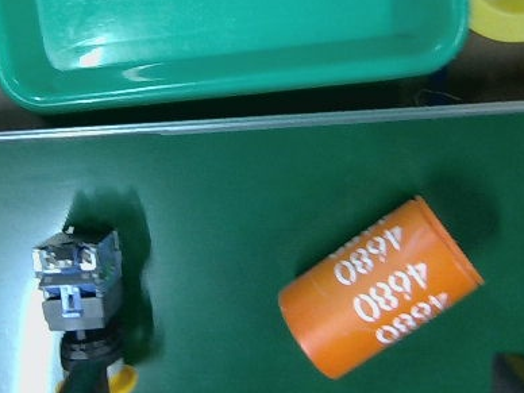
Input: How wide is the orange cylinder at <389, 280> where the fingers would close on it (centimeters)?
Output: 4.5
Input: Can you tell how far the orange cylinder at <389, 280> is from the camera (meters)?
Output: 0.262
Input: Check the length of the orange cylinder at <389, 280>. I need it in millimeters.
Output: 80
